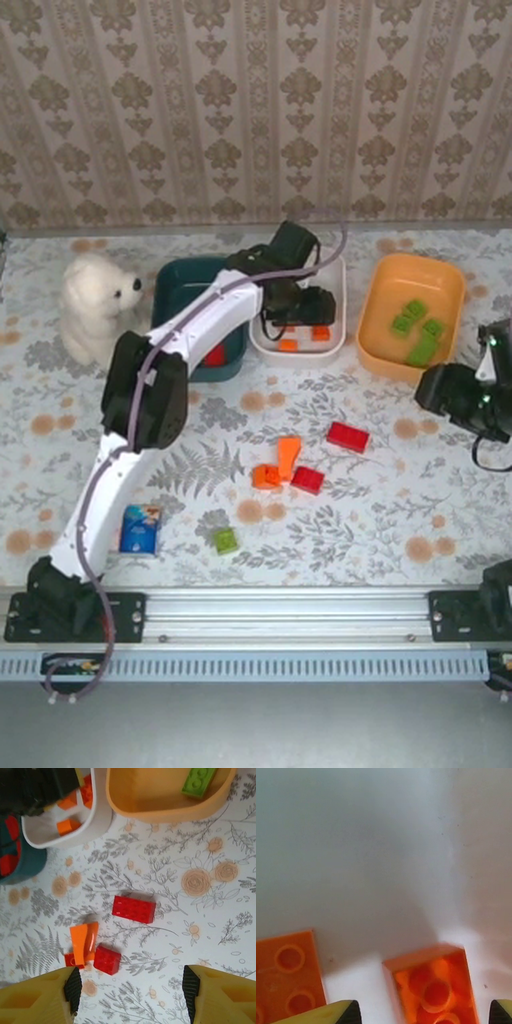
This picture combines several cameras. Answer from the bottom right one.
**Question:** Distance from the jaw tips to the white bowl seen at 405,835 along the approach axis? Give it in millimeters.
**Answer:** 53 mm

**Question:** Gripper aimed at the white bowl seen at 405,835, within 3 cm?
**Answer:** no

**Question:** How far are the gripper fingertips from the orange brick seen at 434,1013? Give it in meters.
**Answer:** 0.011 m

